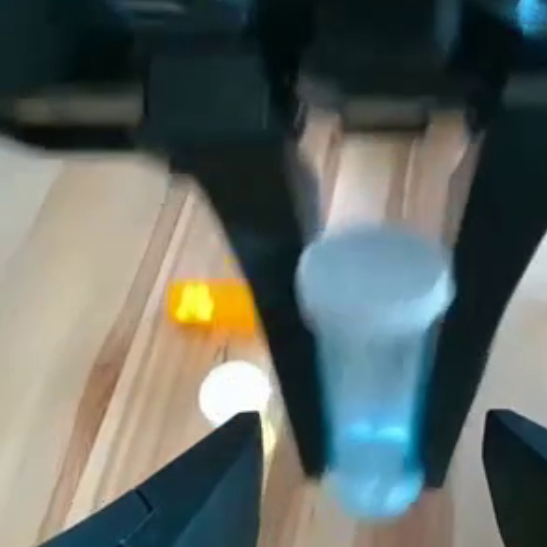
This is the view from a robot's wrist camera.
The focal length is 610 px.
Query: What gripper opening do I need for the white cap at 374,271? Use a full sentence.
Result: For the white cap at 374,271, the width is 26 mm.
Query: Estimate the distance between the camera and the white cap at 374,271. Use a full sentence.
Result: The distance from the camera to the white cap at 374,271 is 104 mm.
